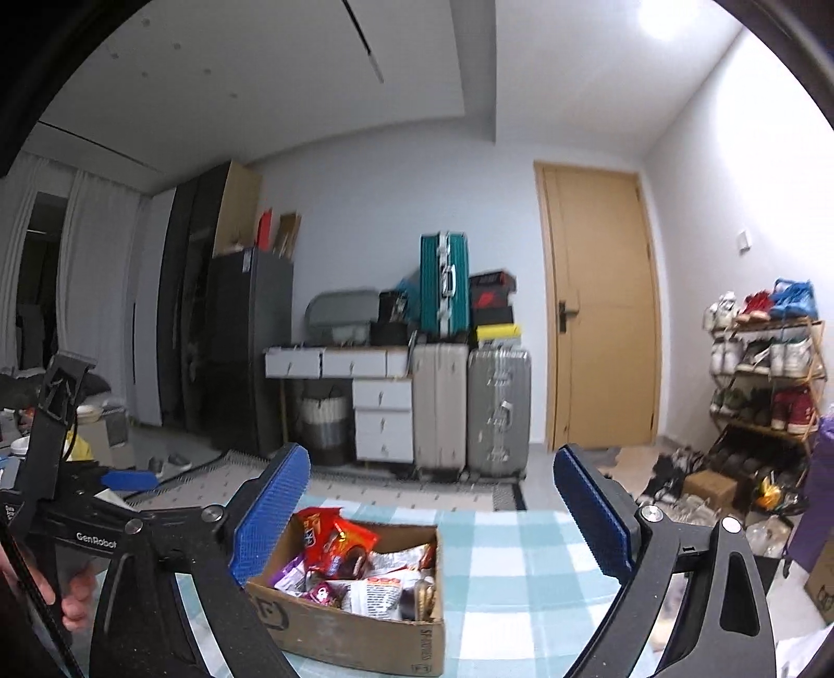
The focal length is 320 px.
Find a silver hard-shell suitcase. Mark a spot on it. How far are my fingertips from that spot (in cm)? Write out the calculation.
Where the fingertips would meet: at (434, 448), depth ≈ 12.9 cm
Silver hard-shell suitcase: at (499, 373), depth ≈ 189.8 cm
Ahead = object depth - fingertip depth = 189.8 - 12.9 = 176.9 cm
Right of the fingertips ≈ 41.0 cm
Down from the fingertips ≈ 3.8 cm
Straight-line distance = √(ahead² + right² + down²) = √(176.9² + 41.0² + 3.8²) = 181.6 cm
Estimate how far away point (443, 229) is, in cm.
242.2
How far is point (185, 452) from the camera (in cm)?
192.2
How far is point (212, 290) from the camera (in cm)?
214.5
